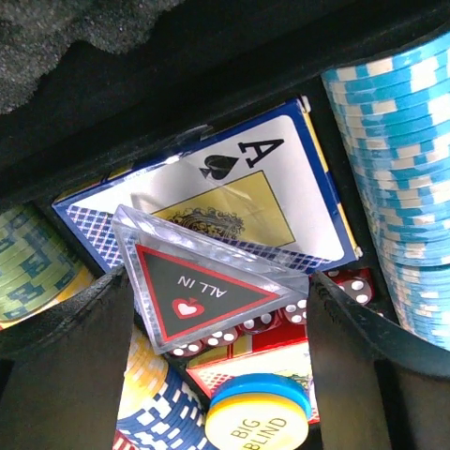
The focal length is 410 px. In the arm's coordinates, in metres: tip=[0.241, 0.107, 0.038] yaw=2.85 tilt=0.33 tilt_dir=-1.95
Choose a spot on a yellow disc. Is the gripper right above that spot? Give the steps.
Yellow disc: at (254, 421)
Where the gripper would land: (224, 274)
Gap right in the image: about 0.013 m
Gap up in the image: about -0.086 m
Image right, in the arm's axes = (cos(yaw), sin(yaw)) = (cos(2.85), sin(2.85)) = (-0.958, 0.287)
Image up, in the arm's axes = (-sin(yaw), cos(yaw)) = (-0.287, -0.958)
Move = gap right * image right + gap up * image up = 0.013 * (-0.958, 0.287) + (-0.086) * (-0.287, -0.958) = (0.012, 0.086) m
New position = tip + move = (0.241, 0.107) + (0.012, 0.086) = (0.253, 0.193) m
Distance to move = sqrt(0.012^2 + 0.086^2) = 0.087 m
Lined up (within 0.02 m)? 0.087 >= 0.02, so no
